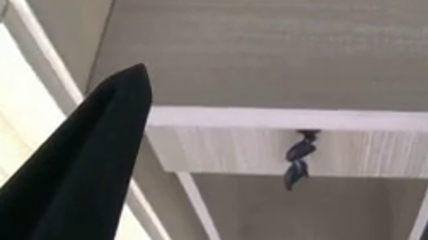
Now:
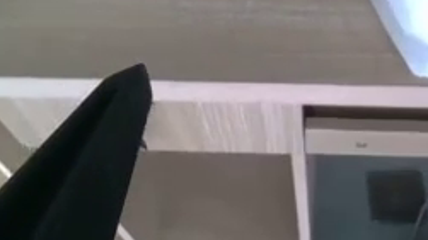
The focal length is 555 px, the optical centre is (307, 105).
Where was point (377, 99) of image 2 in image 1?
out of view
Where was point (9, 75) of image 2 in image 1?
[191, 104]
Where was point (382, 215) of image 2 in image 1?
out of view
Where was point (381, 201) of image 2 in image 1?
out of view
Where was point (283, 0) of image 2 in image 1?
out of view
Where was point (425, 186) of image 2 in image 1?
out of view
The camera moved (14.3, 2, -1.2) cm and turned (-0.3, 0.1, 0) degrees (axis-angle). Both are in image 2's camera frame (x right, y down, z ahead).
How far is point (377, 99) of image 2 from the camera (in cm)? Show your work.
In image 1: out of view, so can't triangulate
Depth ~ 43.3 cm
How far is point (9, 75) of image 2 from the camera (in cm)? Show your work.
In image 1: (191, 104)
Lens distortion: small
Without the rotation = (191, 104) rotated by (0.3, -0.1, 0) degrees = (190, 101)
Parallax in x = 190 - 9 = 181 px
Pixels from centre = 190 - 307 = -117 px
Depth = (focal length * move right - pixels from centre * move ahead) / parallax = (555 * 14.3 - (-117) * (-1.2)) / 181 = (7936.5 - 140.4) / 181 = 7796.1 / 181 = 43.1 cm
